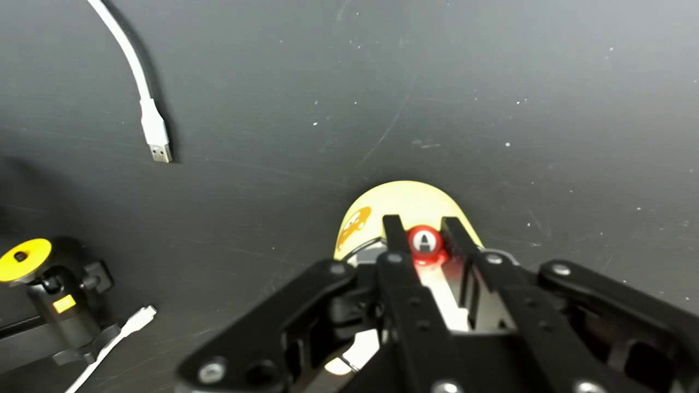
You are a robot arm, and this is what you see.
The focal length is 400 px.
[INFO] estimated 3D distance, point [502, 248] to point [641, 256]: 9.6 centimetres
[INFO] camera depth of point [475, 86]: 23.8 centimetres
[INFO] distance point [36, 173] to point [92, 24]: 11.2 centimetres
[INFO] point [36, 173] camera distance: 27.3 centimetres
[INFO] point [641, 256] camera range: 27.8 centimetres
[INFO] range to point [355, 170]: 26.2 centimetres
